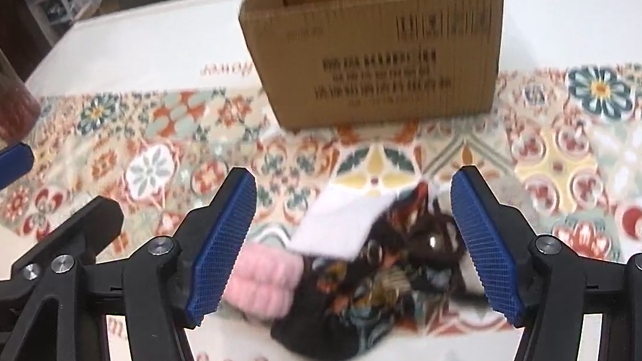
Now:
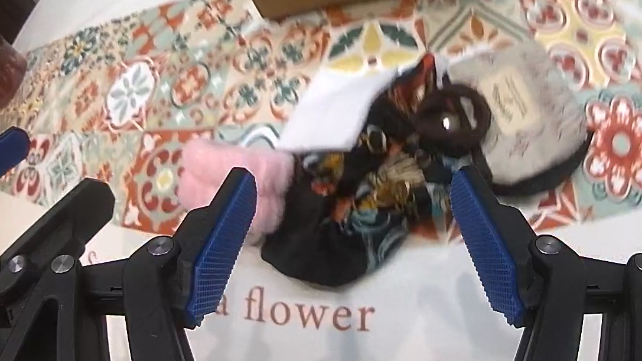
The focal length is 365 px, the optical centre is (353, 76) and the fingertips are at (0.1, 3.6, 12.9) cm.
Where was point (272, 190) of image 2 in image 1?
[286, 285]
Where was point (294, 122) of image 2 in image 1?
[304, 227]
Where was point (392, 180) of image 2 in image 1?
[384, 287]
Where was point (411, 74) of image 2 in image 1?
[407, 200]
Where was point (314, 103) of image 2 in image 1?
[323, 214]
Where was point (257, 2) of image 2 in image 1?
[276, 112]
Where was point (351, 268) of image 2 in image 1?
[345, 349]
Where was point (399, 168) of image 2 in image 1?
[391, 278]
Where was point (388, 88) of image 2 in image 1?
[387, 211]
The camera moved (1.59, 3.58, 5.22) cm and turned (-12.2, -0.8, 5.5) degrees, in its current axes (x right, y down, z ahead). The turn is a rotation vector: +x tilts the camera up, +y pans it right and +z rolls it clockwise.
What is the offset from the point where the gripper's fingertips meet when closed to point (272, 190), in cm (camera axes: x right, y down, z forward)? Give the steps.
Same point in image 1: (286, 285)
Lens distortion: large, but it mostly cancels out here
With the camera's turn undone = (286, 285) rotated by (12.2, 0.8, -5.5) degrees = (312, 196)
Parallax in x = 312 - 272 = 40 px
Pixels from centre = 312 - 353 = -41 px
Depth = (focal length * move right - pixels from centre * move ahead) / parallax = (365 * 1.59 - (-41) * 5.22) / 40 = (580.35 - (-214.02)) / 40 = 794.37 / 40 = 19.9 cm
Right of the camera ≈ -4.6 cm
Down from the camera ≈ 6.6 cm
Offset = (right, down, depth) - fingertips = (-4.6, 6.6, 19.9) - (0.1, 3.6, 12.9) = (-4.7, 3.0, 7.0) cm
Is that point where the fingertips would close? no
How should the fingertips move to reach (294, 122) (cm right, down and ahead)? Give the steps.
Same point in image 1: (304, 227)
Lens distortion: small
With the camera's turn undone = (304, 227) rotated by (12.2, 0.8, -5.5) degrees = (322, 146)
Parallax in x = 322 - 294 = 28 px
Pixels from centre = 322 - 353 = -31 px
Depth = (focal length * move right - pixels from centre * move ahead) / parallax = (365 * 1.59 - (-31) * 5.22) / 28 = (580.35 - (-161.82)) / 28 = 742.17 / 28 = 26.5 cm
Right of the camera = (x - centre x) * depth / focal length = (294 - 353) * 26.5 / 365 = -4.3 cm
Down from the camera = (y - centre y) * depth / focal length = (122 - 76) * 26.5 / 365 = 3.3 cm
Offset = (right, down, depth) - fingertips = (-4.3, 3.3, 26.5) - (0.1, 3.6, 12.9) = (-4.4, -0.3, 13.6) cm
Is that point where the fingertips would close? no
